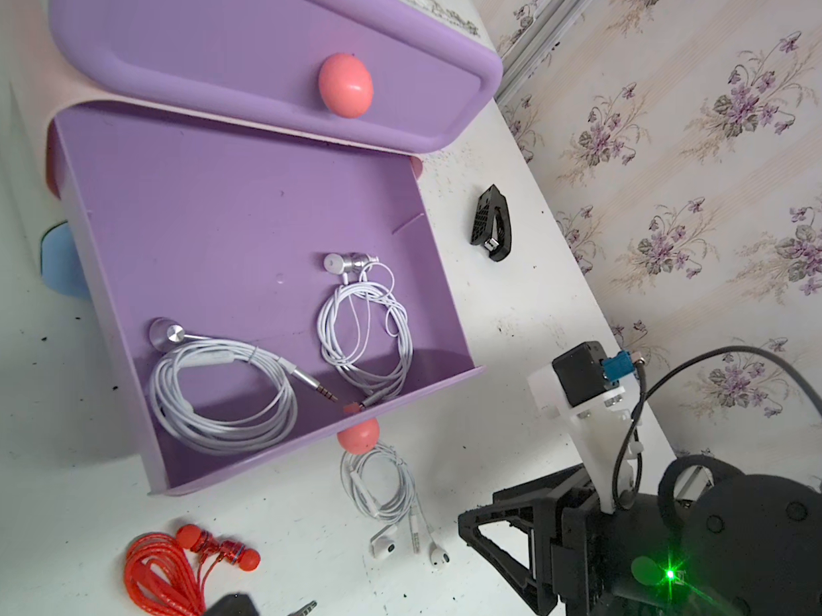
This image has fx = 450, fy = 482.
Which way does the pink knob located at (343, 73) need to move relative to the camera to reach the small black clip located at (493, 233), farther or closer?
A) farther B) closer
A) farther
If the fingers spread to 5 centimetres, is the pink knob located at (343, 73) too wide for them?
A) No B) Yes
A) No
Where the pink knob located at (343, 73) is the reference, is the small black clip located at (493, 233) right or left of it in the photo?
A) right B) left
A) right
